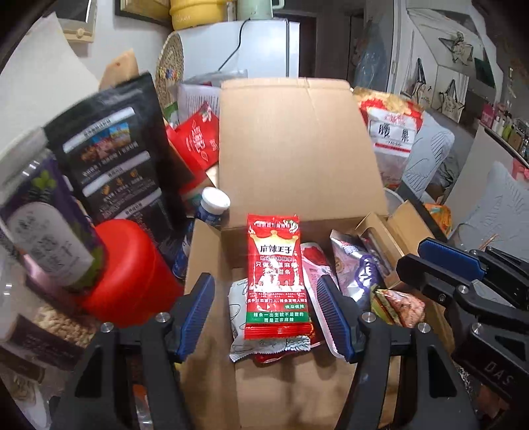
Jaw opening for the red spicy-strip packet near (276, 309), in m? 0.052
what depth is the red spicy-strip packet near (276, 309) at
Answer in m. 0.165
